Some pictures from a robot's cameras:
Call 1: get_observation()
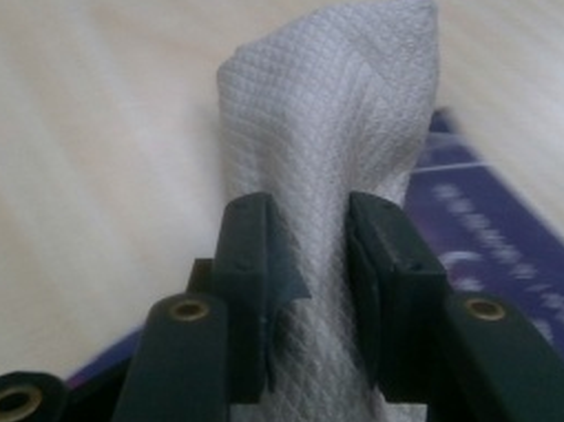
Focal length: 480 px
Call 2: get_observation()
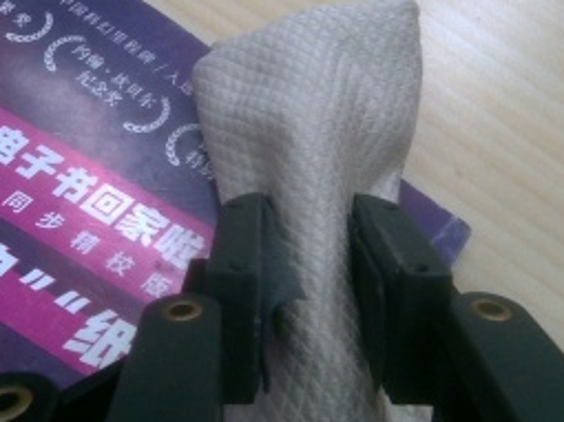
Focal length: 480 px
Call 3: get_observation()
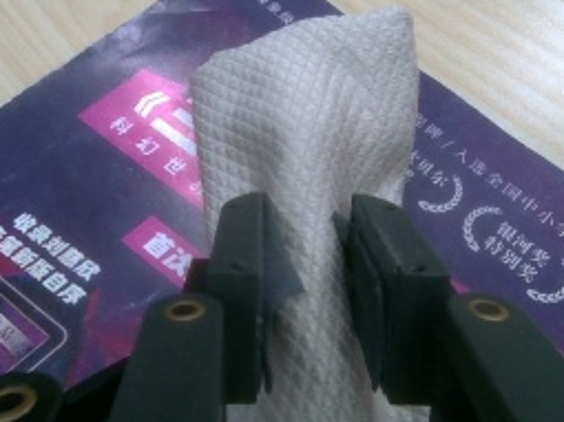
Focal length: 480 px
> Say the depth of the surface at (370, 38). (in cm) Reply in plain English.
I'd estimate 11.1 cm.
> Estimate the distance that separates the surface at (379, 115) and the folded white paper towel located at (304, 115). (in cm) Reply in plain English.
I get 2.0 cm.
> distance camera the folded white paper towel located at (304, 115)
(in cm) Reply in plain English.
Looks like 9.8 cm.
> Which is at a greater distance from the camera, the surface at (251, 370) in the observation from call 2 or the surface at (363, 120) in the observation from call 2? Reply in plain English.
Probably the surface at (363, 120) in the observation from call 2.
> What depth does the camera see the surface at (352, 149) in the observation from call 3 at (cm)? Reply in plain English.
Approximately 10.3 cm.
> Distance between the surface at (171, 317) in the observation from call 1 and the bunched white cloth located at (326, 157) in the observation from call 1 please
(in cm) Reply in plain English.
It comes to 4.7 cm.
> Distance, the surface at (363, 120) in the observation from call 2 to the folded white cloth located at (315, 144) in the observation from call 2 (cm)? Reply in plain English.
approx 1.6 cm
